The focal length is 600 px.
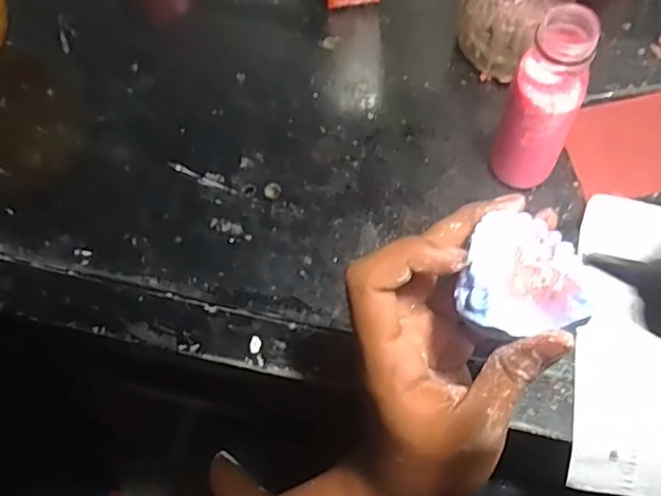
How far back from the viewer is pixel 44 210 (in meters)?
0.399

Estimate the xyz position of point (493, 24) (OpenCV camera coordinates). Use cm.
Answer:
(10.7, -13.8, 40.6)

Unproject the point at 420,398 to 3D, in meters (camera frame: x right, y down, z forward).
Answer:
(0.041, 0.068, 0.258)

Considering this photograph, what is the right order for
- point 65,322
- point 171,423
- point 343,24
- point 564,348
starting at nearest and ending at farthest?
point 564,348 < point 65,322 < point 343,24 < point 171,423

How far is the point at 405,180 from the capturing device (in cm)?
40.2

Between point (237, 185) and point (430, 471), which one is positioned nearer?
point (430, 471)

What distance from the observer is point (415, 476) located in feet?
0.870

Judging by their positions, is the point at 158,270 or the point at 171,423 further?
the point at 171,423

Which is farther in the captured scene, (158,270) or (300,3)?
(300,3)

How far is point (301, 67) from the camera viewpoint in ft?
1.466

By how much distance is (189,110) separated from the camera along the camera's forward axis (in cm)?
43.6

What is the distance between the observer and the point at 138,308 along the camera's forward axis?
0.366 m

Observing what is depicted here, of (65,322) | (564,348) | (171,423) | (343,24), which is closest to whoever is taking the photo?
(564,348)

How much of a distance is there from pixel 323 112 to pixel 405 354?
0.220 metres

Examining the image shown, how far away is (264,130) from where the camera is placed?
1.393 ft

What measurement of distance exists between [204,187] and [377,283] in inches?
7.35

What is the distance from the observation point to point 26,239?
15.36 inches

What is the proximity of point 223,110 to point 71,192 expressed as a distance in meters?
0.111

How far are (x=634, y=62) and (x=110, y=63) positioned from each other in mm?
365

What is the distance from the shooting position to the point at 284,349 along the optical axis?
34.8cm

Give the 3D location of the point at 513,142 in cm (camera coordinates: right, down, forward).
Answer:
(11.0, -5.9, 35.9)

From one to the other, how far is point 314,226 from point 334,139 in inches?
2.65

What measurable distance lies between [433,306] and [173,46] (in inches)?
11.22
